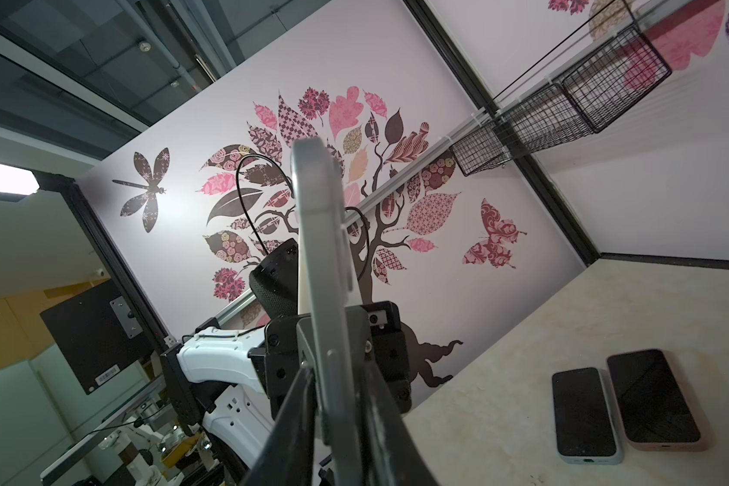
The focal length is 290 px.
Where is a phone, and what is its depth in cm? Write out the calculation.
Position in the image: (586, 436)
Opposite edges: (576, 369), (591, 463)
Apparent size = sqrt((591 - 576)^2 + (463 - 369)^2) = 95 px
Actual size ≈ 14.1 cm
Distance = focal length * actual size / apparent size = 290 * 14.1 / 95 = 43.0 cm
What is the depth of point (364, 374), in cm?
8.0
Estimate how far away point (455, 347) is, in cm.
78.1
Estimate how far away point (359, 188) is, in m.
0.80
